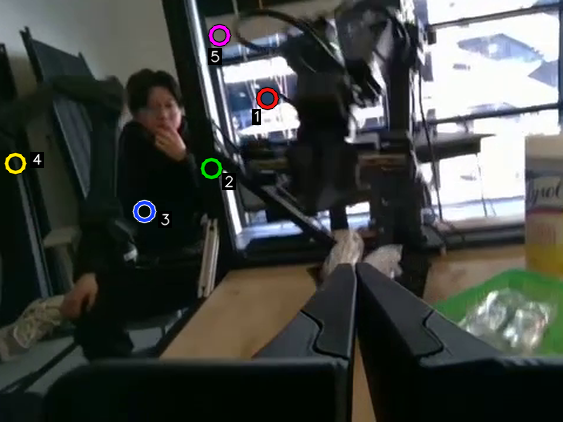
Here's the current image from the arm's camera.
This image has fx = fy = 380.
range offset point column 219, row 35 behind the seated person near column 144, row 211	190cm
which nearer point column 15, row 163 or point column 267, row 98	point column 15, row 163
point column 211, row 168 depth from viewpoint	73cm
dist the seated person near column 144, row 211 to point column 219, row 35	246cm
